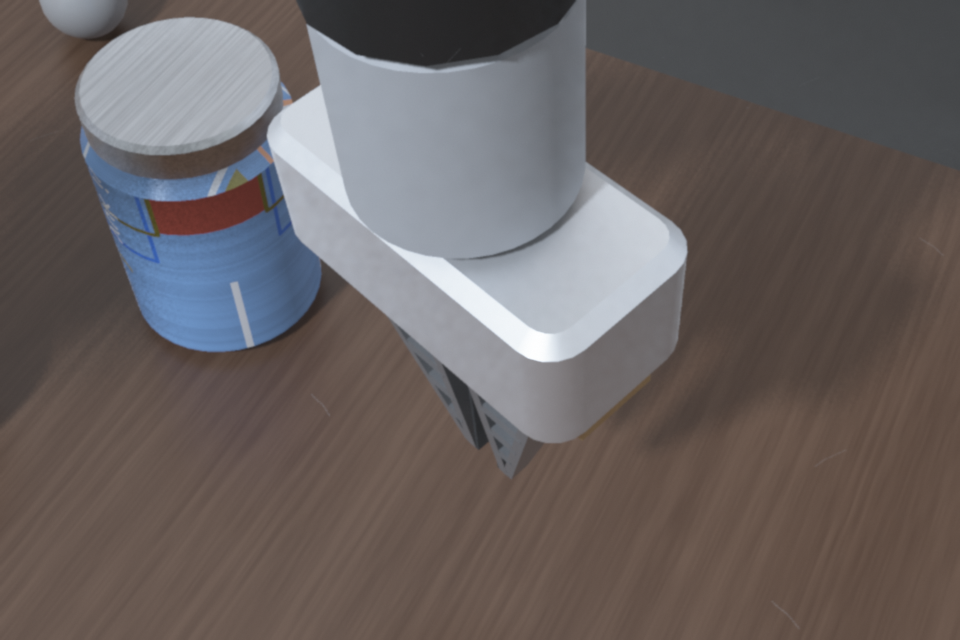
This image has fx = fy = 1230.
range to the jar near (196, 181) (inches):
16
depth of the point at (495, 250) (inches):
9
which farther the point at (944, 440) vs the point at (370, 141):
point at (944, 440)
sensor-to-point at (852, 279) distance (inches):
19
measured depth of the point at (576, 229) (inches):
10
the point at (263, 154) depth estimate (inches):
16
